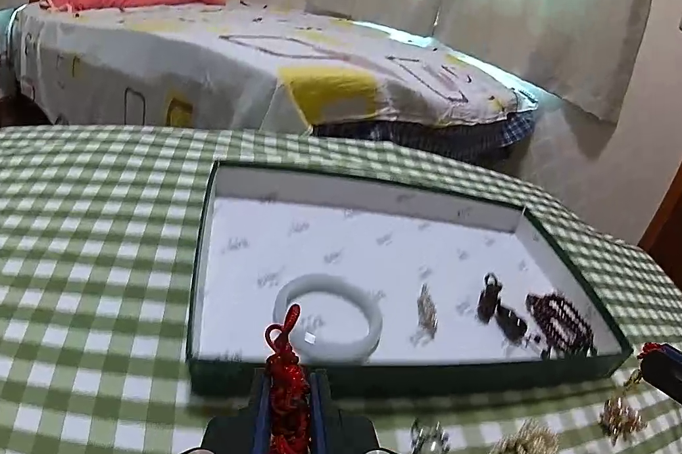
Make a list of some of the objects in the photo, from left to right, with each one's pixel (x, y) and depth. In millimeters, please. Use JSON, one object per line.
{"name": "white ring", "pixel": [317, 351], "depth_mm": 229}
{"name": "silver metal trinket", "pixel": [427, 320], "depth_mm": 269}
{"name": "black hair clip", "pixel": [488, 303], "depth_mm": 286}
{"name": "black hair clip", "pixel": [514, 328], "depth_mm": 269}

